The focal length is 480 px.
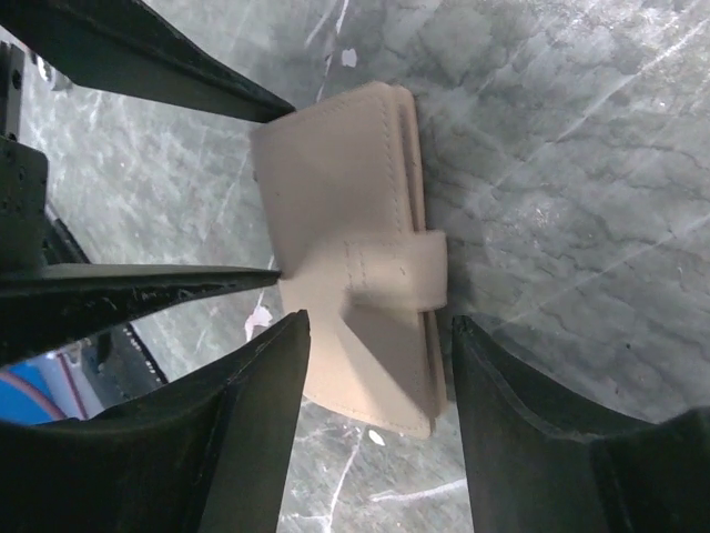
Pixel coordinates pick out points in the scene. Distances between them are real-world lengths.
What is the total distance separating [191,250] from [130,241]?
8.6 cm

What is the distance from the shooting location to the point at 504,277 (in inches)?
5.36

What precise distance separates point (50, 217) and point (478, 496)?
46.4 cm

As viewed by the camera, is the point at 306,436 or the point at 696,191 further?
the point at 306,436

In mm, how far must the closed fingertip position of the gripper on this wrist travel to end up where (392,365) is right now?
14

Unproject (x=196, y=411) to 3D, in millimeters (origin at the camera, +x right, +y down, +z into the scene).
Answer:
(-24, 22, 77)

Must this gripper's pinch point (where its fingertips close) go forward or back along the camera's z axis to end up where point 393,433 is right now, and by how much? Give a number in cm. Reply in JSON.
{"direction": "forward", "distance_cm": 3.8}

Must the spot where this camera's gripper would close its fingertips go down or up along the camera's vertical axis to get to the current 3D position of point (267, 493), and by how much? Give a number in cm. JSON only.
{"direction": "down", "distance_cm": 3.1}

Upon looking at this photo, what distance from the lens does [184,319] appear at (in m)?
0.300

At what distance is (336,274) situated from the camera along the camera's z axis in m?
0.161

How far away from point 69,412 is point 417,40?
595 mm

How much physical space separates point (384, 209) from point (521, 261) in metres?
0.042

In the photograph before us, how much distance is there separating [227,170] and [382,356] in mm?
124

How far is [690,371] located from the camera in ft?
0.348

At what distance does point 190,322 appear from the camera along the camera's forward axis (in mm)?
296

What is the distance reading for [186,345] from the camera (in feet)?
1.008

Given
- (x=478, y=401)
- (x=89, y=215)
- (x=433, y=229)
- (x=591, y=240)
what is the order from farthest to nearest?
(x=89, y=215)
(x=433, y=229)
(x=591, y=240)
(x=478, y=401)

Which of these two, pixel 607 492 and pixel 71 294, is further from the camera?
pixel 71 294

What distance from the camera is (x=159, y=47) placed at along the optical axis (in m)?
0.135

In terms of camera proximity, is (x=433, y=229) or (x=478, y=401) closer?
(x=478, y=401)

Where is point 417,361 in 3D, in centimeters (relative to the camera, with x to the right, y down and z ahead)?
(1.9, 2.9, 14.4)

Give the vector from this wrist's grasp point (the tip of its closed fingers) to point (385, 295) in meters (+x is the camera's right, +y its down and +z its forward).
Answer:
(0.002, -0.009, -0.003)

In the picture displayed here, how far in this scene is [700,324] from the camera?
102 millimetres

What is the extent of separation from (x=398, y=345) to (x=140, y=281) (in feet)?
0.250

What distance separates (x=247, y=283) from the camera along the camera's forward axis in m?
0.169

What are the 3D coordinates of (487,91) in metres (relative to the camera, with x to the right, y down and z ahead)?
(0.036, -0.047, 0.127)

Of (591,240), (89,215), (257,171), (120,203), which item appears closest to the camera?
(591,240)
